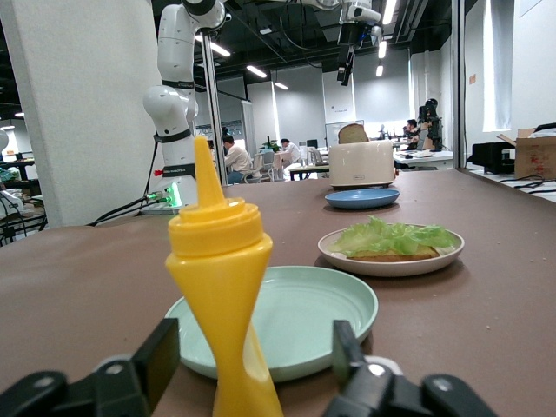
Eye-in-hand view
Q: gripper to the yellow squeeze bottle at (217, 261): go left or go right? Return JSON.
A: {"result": "left"}
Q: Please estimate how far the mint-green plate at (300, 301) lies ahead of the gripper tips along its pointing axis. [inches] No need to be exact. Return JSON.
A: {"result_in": 8}
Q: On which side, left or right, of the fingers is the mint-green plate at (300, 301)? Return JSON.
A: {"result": "right"}
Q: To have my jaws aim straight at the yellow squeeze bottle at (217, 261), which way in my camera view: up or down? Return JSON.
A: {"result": "up"}
